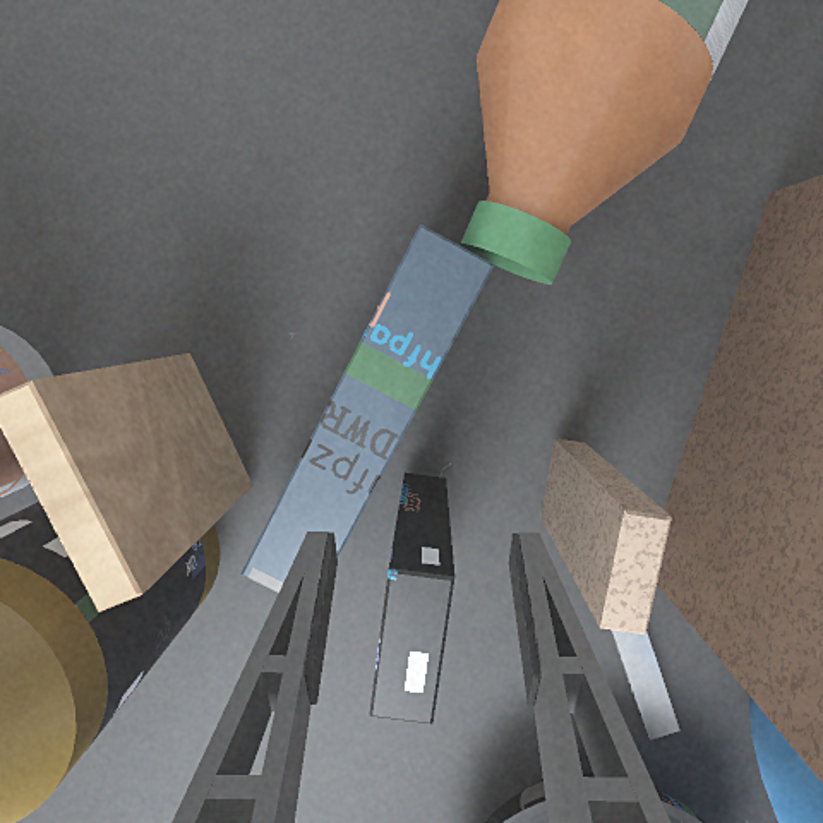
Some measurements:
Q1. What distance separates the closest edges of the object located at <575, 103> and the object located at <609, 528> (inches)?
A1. Approx. 2.1 inches.

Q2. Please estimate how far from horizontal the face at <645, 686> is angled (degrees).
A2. Approx. 0°.

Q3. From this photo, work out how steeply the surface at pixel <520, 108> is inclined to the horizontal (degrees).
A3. Approx. 47°.

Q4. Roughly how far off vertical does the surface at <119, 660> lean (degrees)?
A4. Approx. 0°.

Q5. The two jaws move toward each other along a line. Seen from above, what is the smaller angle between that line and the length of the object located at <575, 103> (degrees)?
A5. Approx. 67°.

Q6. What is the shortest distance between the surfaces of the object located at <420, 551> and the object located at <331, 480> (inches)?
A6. Approx. 0.4 inches.

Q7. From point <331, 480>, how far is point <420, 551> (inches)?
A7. Approx. 1.6 inches.

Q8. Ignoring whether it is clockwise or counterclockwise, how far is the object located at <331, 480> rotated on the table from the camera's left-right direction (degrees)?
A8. Approx. 62°.

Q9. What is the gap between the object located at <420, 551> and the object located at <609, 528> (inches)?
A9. Approx. 1.4 inches.

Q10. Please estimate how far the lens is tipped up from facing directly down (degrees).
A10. Approx. 9°.

